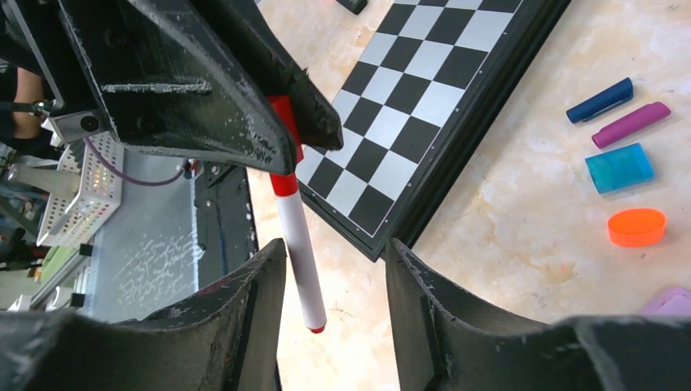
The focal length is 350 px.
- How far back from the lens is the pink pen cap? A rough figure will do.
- 9in.
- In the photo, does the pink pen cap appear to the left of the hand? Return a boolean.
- False
